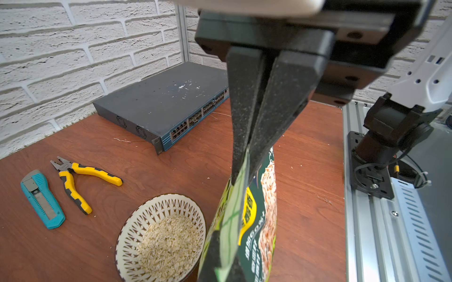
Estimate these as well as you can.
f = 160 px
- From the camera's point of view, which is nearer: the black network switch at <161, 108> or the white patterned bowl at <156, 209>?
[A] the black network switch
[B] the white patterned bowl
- [B]
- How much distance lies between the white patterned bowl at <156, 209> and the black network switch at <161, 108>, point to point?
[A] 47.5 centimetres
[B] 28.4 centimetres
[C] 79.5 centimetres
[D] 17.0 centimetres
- [B]
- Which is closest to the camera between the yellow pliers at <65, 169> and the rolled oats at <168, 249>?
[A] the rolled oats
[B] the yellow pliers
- [A]
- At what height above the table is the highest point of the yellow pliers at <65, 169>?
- 1.7 centimetres
